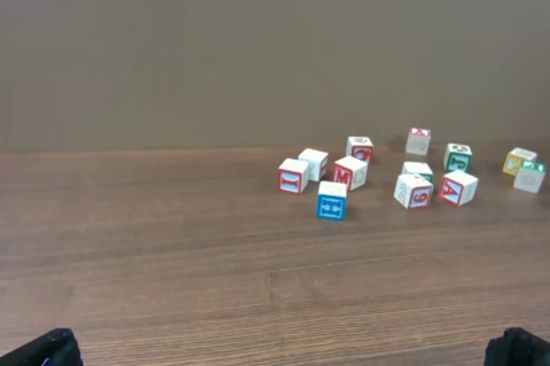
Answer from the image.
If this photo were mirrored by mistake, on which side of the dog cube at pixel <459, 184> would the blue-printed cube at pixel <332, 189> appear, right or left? right
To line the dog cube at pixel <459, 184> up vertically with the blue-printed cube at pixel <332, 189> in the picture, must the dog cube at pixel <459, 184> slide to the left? yes
